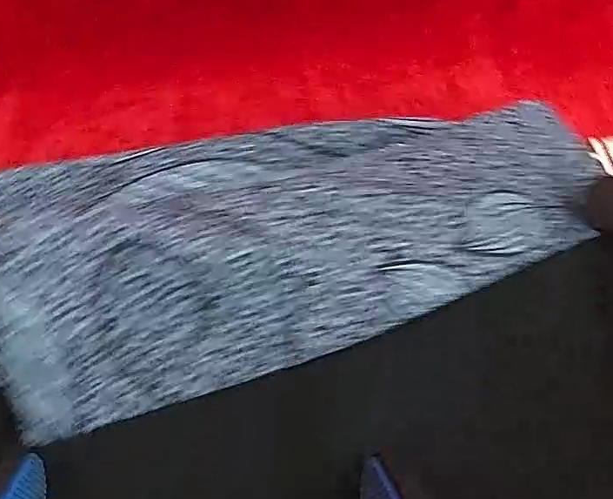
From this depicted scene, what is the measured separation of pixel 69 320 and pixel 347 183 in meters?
0.088

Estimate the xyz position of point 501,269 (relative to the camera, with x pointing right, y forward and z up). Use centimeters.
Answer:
(6.0, 15.8, -0.5)

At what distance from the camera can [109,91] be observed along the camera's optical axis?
0.199 m

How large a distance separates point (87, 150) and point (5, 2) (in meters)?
0.066

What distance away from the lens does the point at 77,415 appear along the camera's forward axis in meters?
0.124

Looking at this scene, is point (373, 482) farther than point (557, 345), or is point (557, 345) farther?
point (557, 345)

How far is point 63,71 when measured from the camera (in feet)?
0.617

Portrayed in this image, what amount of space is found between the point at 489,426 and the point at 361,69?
160 millimetres

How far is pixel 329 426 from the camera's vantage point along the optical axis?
5.04 inches

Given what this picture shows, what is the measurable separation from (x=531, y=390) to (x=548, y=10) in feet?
0.649

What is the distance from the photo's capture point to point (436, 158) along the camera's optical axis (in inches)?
6.83

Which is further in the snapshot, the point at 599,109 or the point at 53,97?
the point at 599,109

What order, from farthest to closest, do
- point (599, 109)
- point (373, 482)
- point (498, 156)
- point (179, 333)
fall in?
point (599, 109) > point (498, 156) > point (179, 333) > point (373, 482)

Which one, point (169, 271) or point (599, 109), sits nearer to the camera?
point (169, 271)

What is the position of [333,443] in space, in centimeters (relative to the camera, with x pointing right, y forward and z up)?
(0.8, 12.6, -4.7)

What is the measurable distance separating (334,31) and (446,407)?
15.9cm

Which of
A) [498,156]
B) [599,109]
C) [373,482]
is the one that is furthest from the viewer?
[599,109]

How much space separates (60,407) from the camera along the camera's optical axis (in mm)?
123

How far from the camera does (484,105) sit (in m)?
0.244

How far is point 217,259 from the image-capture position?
133 mm

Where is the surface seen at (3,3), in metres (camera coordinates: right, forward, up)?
(-0.100, 0.153, 0.090)

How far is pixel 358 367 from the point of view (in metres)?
0.138

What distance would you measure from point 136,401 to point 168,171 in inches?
2.68
